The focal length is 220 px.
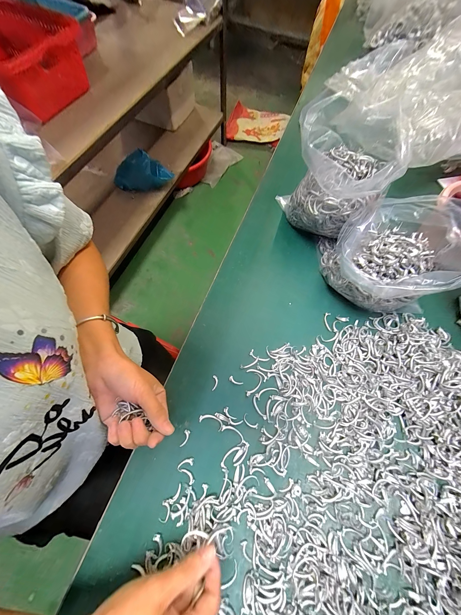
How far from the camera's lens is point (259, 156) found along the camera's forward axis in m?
1.44

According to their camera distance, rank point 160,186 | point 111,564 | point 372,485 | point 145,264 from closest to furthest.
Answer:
point 111,564
point 372,485
point 160,186
point 145,264

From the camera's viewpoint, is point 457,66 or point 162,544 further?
point 457,66

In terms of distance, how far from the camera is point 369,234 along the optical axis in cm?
30.8

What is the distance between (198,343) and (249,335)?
0.08 metres

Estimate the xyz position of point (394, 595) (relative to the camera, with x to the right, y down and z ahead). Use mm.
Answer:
(173, 303, 233)

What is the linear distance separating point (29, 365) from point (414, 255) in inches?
16.10

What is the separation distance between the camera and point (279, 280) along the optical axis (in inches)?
14.55

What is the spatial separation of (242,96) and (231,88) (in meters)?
0.13

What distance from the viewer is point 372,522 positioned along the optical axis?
0.26m

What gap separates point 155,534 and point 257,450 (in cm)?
13.9

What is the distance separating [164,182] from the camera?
3.455 feet

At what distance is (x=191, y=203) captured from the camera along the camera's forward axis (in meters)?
1.33

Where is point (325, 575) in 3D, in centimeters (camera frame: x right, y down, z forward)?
(10.0, 28.3, 23.3)

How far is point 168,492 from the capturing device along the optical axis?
0.26 m

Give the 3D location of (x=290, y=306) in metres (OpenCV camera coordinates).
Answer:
(0.097, -0.002, 0.356)

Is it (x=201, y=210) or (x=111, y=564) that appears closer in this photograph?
(x=111, y=564)

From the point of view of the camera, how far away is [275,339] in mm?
329

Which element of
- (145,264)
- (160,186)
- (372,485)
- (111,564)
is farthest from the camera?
(145,264)

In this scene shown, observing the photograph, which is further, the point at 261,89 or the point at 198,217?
the point at 261,89

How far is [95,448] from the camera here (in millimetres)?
288

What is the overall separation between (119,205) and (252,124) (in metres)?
1.07

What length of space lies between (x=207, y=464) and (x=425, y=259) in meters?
0.37
